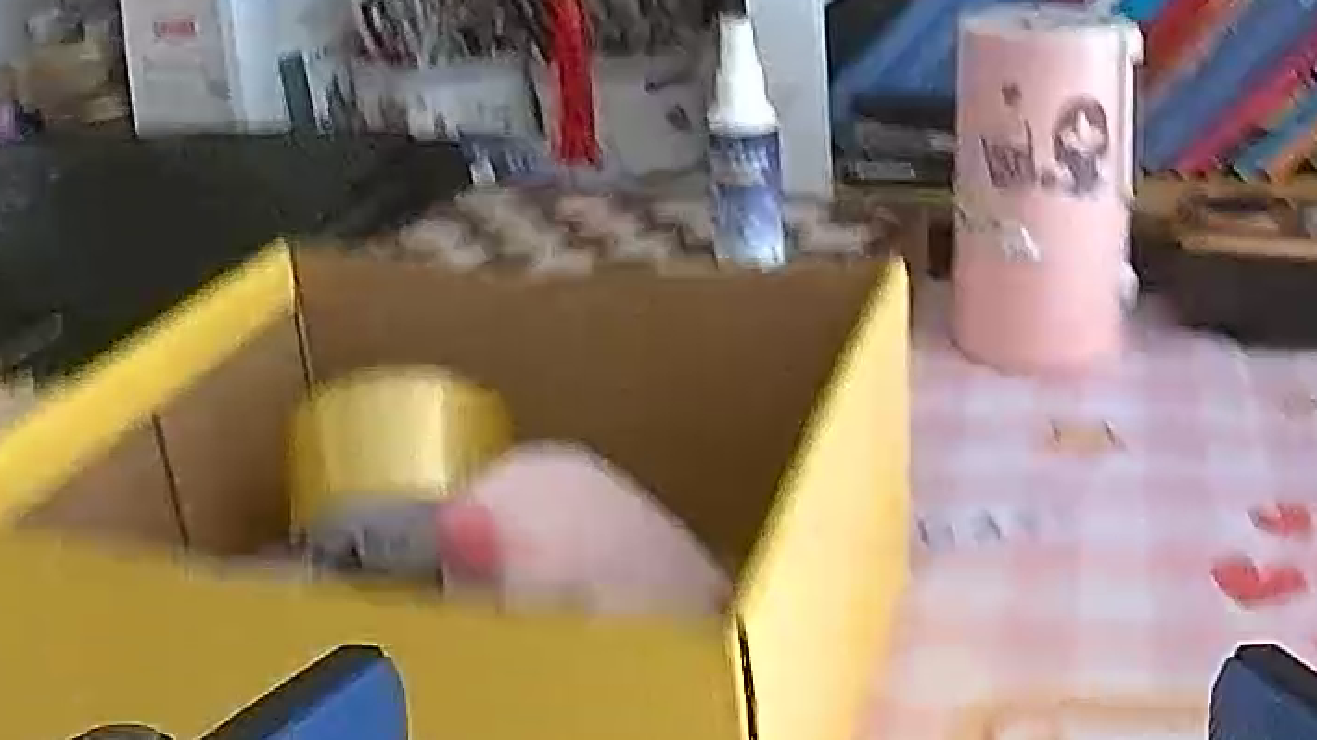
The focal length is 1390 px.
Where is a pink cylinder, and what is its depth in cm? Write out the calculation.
Pixel: (1043, 191)
Endpoints: (954, 186), (1134, 193)
Size in the image = √((1134 − 954)² + (193 − 186)²) = 180 px
True size ≈ 8.3 cm
Distance from the camera = focal length × true size / size in the image = 1390 × 8.3 / 180 = 64.1 cm
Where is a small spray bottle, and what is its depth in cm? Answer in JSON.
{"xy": [746, 145], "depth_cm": 63.2}
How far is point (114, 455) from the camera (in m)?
0.395
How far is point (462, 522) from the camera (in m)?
0.382
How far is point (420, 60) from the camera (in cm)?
94.4
